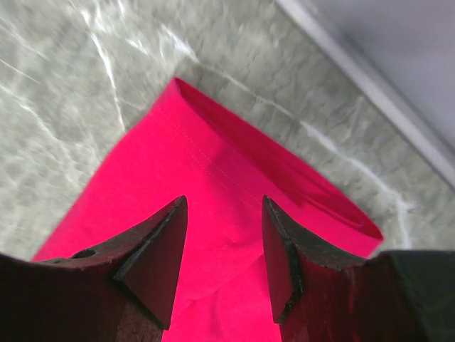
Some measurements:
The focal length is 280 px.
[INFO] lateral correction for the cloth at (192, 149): left
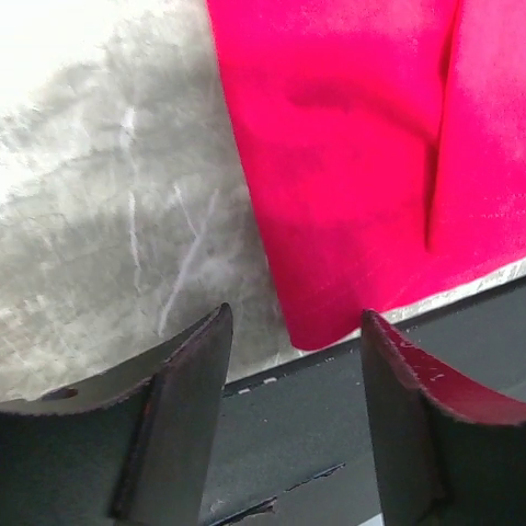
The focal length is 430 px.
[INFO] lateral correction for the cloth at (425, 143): right
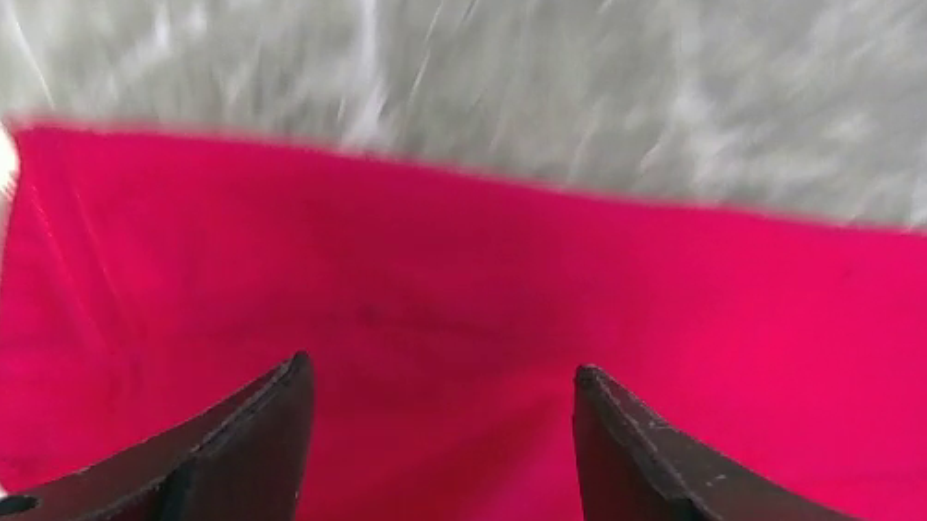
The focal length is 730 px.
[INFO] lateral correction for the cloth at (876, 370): right
